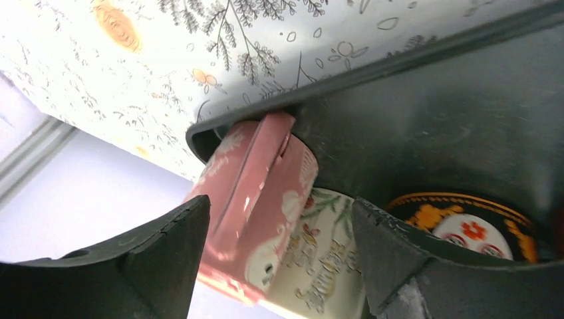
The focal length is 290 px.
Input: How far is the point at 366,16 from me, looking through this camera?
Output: 12.8 cm
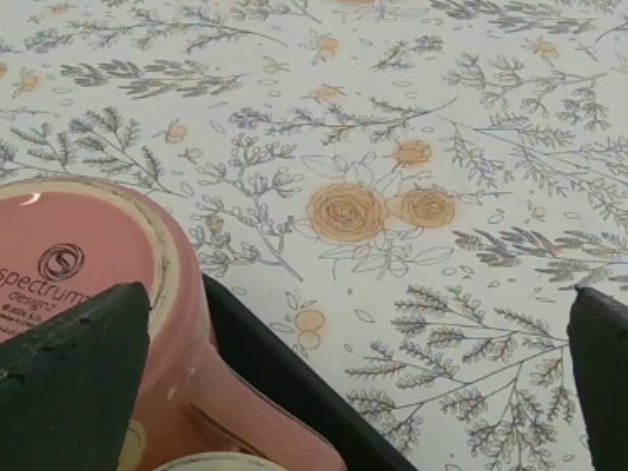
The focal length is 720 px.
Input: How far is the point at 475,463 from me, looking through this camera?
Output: 27.5 cm
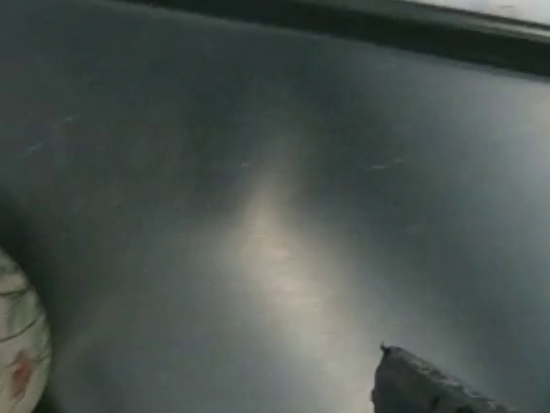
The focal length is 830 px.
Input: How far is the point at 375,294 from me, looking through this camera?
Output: 32.6 cm
